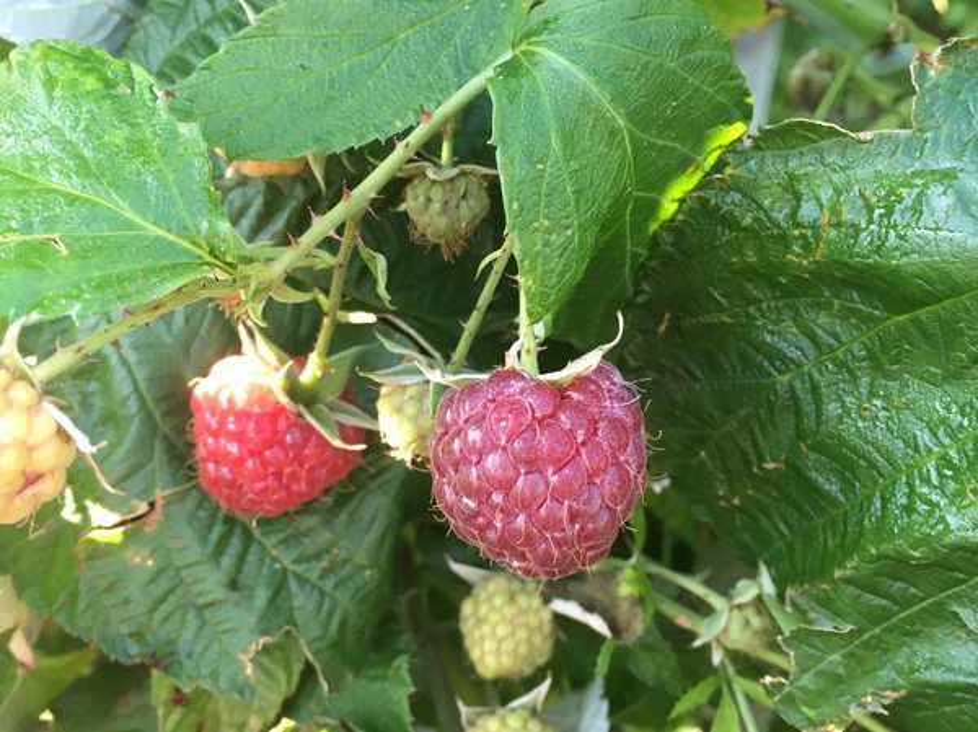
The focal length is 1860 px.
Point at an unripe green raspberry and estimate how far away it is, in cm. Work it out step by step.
Location: (507, 628)
Opposite edges: (496, 577), (517, 677)
Size in the image = √((517 - 496)² + (677 - 577)²) = 102 px
Physical size ≈ 1.3 cm
Distance from the camera = focal length × physical size / size in the image = 1860 × 1.3 / 102 = 23.7 cm
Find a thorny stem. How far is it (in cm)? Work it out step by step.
Location: (382, 171)
Opposite edges: (273, 276), (509, 52)
Size in the image = √((509 - 273)² + (276 - 52)²) = 325 px
Physical size ≈ 3.4 cm
Distance from the camera = focal length × physical size / size in the image = 1860 × 3.4 / 325 = 19.5 cm
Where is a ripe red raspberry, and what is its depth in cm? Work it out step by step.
Location: (540, 467)
Opposite edges: (434, 488), (644, 447)
Size in the image = √((644 - 434)² + (488 - 447)²) = 214 px
Physical size ≈ 2.2 cm
Distance from the camera = focal length × physical size / size in the image = 1860 × 2.2 / 214 = 19.1 cm
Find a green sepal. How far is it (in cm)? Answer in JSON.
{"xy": [326, 424], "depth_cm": 22.0}
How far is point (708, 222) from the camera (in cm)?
21.9
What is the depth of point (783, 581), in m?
0.23
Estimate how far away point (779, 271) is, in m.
0.22
